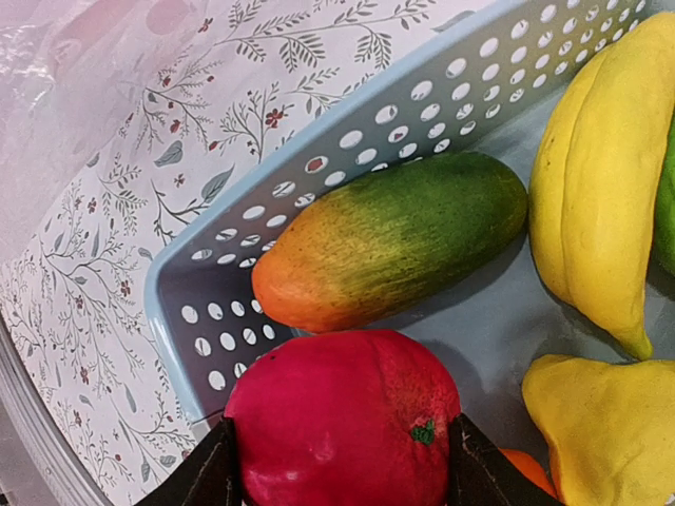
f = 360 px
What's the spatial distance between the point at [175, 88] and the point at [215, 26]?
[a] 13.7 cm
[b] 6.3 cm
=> b
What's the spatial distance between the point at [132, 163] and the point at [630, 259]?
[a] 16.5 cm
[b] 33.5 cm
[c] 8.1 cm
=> b
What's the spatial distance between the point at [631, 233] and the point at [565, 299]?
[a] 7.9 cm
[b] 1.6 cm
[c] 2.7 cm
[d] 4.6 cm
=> d
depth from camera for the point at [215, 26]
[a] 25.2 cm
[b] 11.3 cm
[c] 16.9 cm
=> a
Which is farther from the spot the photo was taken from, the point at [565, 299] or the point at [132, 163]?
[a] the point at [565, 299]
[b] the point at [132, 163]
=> b
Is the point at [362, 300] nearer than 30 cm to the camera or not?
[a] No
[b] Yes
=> b
